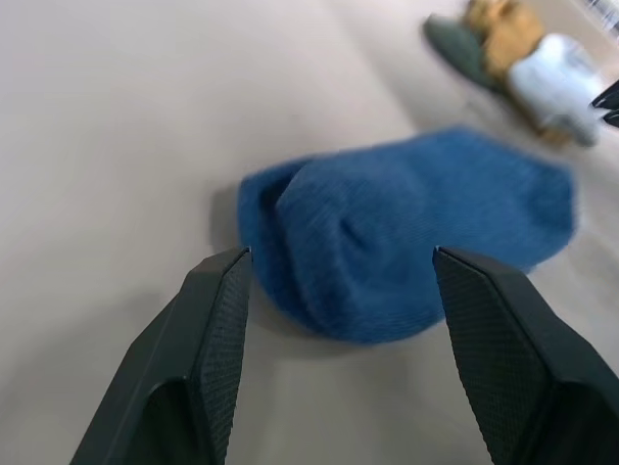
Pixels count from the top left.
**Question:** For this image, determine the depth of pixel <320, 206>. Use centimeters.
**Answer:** 12.1

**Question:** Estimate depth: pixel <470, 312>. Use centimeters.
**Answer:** 8.2

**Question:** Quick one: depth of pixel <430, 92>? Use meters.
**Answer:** 0.264

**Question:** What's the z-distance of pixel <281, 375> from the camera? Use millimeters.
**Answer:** 117

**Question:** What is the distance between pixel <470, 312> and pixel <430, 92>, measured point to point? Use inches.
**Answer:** 8.6

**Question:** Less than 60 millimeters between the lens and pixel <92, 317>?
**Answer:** Nope.

